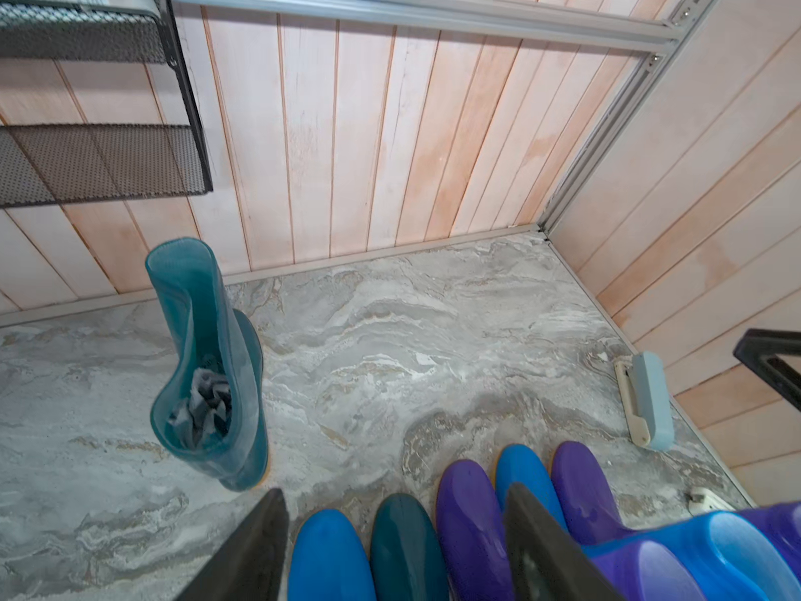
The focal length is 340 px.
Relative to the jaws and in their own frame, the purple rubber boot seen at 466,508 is 0.086m to the right, 0.301m down and 0.200m forward.
